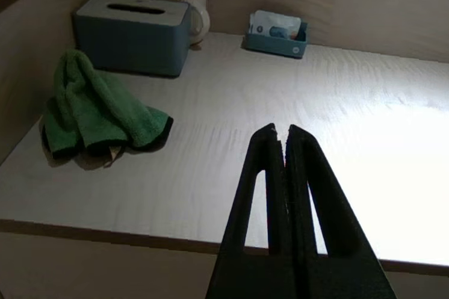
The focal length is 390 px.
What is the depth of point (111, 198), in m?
0.428
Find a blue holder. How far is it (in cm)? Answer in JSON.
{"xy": [271, 44], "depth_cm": 74.3}
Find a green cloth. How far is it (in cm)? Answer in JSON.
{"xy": [97, 118], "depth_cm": 47.0}
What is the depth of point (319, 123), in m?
0.591
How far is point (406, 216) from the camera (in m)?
0.462
